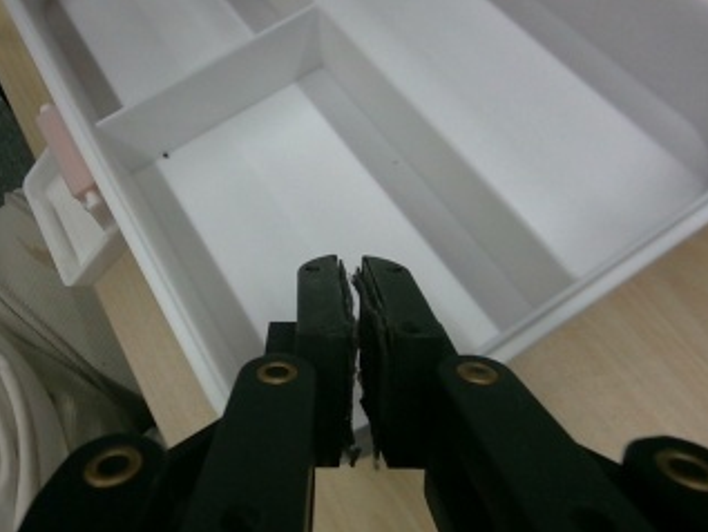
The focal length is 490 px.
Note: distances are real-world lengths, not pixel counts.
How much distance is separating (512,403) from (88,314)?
0.338 meters

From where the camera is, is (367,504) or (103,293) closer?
(367,504)

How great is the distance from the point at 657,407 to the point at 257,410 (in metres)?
0.219

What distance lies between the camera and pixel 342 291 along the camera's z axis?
92 millimetres

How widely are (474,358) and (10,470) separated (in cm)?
27.6

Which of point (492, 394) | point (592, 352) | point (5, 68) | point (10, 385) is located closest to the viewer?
point (492, 394)

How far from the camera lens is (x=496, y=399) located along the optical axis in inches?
2.68

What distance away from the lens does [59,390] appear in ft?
0.971

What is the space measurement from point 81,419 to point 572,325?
294mm

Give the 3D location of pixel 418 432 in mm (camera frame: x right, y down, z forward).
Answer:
(10, 27, 81)

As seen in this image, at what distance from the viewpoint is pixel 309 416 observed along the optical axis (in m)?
0.062

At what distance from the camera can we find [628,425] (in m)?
0.220

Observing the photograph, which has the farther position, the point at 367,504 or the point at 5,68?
the point at 5,68

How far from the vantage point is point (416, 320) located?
0.082 m

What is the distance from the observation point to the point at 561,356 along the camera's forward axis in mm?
231

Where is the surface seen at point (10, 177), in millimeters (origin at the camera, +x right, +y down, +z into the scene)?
(-739, -190, 970)

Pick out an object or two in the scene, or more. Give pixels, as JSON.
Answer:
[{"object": "box latch", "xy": [63, 209]}]

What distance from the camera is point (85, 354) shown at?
1.066 feet
